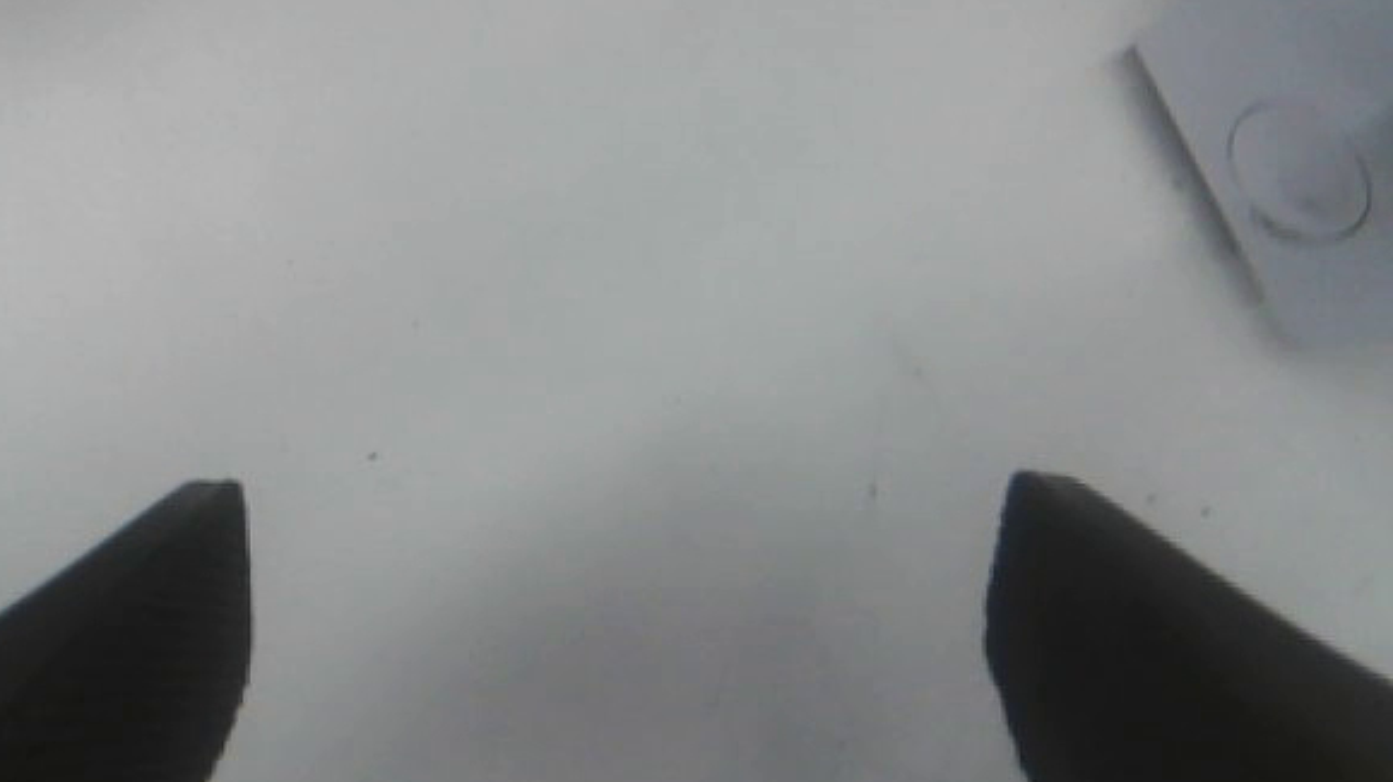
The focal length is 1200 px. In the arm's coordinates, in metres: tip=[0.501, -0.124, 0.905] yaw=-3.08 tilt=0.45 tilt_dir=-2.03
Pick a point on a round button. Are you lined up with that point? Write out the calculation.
Round button: pixel (1300, 172)
Spot straight below the gripper: (444, 403)
Error right in the picture: about 0.184 m
Error up in the picture: about 0.054 m
Picture right, in the arm's axes = (cos(yaw), sin(yaw)) = (cos(-3.08), sin(-3.08)) = (-0.998, -0.062)
Picture up, in the arm's axes = (-sin(yaw), cos(yaw)) = (0.062, -0.998)
Move = error right * picture right + error up * picture up = 0.184 * (-0.998, -0.062) + 0.054 * (0.062, -0.998) = (-0.180, -0.065) m
Goal = tip + move = (0.501, -0.124) + (-0.180, -0.065) = (0.321, -0.189) m
Length of the move = sqrt((-0.180)^2 + (-0.065)^2) = 0.191 m
Lined up (within 0.02 m)? 0.191 >= 0.02, so no
